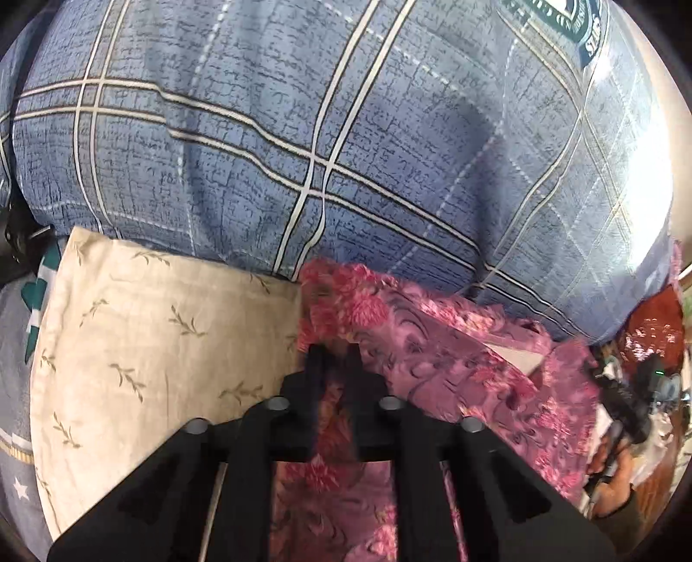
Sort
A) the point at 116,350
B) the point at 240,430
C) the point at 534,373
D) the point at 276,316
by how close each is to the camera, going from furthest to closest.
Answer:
the point at 534,373, the point at 276,316, the point at 116,350, the point at 240,430

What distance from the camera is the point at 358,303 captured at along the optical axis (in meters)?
0.136

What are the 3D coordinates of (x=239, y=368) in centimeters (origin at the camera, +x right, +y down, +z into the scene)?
(-5.2, 4.6, 13.3)

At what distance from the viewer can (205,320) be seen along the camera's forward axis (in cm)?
13.6

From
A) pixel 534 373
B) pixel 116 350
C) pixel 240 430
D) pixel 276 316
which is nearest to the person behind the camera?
pixel 240 430

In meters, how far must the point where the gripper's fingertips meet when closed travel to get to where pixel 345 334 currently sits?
0.012

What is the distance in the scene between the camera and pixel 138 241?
133 mm

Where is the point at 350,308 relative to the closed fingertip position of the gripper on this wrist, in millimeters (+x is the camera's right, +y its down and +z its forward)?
(8, -23, 3)

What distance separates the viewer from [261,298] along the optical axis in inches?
6.34

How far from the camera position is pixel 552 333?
214 mm

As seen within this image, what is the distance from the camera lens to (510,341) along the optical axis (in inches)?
7.24

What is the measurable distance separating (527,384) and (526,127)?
205 millimetres

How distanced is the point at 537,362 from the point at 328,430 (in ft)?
0.781

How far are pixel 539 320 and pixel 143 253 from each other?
0.323 metres

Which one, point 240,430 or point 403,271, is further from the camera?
point 403,271

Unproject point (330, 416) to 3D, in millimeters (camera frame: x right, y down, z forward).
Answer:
(-2, 55, 101)

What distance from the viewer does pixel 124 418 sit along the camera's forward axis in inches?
3.46

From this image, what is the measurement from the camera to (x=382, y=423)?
72mm

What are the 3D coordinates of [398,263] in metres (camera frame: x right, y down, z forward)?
(0.039, -0.013, 0.164)

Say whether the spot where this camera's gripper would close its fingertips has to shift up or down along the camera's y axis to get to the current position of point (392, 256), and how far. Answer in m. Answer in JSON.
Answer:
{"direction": "up", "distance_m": 0.052}

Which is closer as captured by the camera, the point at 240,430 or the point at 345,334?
the point at 240,430

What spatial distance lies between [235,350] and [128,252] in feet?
0.302

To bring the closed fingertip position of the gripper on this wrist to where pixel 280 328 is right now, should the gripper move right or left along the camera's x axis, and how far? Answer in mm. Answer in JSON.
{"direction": "left", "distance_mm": 33}

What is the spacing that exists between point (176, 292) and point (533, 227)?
0.707 ft

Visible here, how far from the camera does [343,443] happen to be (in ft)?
0.318

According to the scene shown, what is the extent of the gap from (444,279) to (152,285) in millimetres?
186

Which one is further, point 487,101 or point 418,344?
point 418,344
